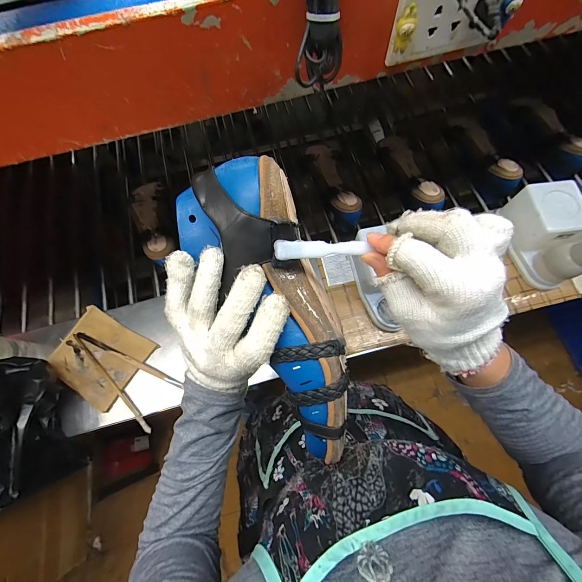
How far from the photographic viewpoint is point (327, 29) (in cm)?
23.5

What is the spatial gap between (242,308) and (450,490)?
195mm

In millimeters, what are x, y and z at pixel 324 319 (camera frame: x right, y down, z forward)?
(27, 23, 235)

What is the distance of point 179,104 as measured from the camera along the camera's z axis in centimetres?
30.0

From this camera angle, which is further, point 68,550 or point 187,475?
point 68,550

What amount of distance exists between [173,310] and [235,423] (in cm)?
15.4

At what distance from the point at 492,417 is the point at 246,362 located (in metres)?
0.249

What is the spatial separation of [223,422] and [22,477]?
1.525ft

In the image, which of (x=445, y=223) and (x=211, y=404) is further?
(x=211, y=404)

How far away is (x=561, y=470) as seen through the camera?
0.879 feet

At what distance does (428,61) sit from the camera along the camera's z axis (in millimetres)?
329

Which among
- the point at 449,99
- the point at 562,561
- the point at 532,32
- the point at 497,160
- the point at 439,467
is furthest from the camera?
the point at 449,99

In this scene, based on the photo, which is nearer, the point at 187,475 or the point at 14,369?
the point at 187,475

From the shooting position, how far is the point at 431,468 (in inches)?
8.71

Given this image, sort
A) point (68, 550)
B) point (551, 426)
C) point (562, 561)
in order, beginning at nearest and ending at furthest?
point (562, 561)
point (551, 426)
point (68, 550)

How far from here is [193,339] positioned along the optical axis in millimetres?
236

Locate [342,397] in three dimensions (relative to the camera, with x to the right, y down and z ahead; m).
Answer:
(0.039, 0.081, 0.223)

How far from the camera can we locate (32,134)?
296mm

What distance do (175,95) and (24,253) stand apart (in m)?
0.768

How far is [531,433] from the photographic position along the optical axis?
0.279 metres

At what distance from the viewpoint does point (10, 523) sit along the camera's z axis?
64.5cm

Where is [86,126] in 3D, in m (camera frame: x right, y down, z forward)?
(-0.211, -0.169, 0.301)

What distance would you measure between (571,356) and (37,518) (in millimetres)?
1996
